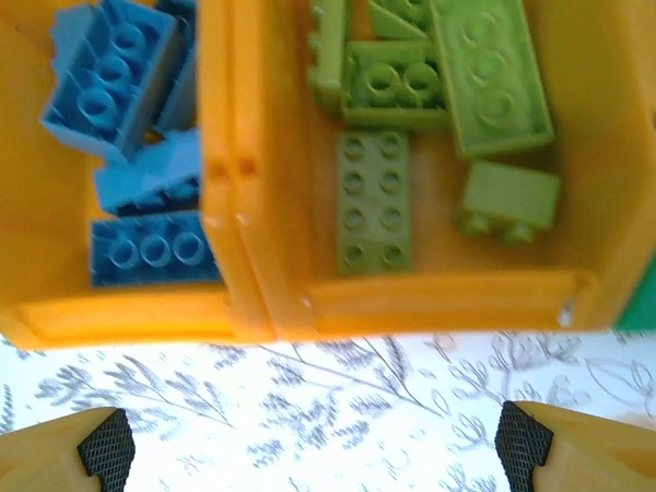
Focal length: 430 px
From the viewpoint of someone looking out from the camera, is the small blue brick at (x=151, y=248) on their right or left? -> Left
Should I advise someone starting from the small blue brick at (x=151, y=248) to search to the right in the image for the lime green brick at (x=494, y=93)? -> Yes
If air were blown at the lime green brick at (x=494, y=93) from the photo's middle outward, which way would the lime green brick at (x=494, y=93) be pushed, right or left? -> Right
